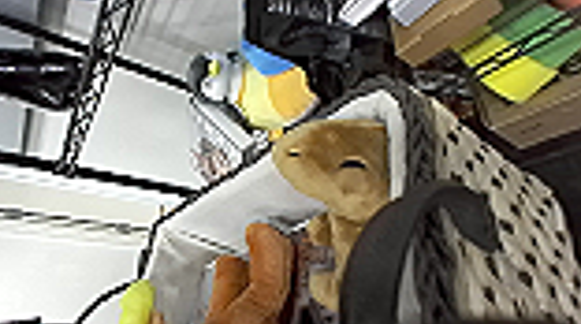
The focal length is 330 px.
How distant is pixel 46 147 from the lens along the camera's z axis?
3.352 ft

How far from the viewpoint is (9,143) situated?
984mm

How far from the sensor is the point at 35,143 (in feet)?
3.268

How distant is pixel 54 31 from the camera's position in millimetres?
668

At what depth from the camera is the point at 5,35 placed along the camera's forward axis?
2.184 feet

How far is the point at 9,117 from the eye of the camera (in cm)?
88.8
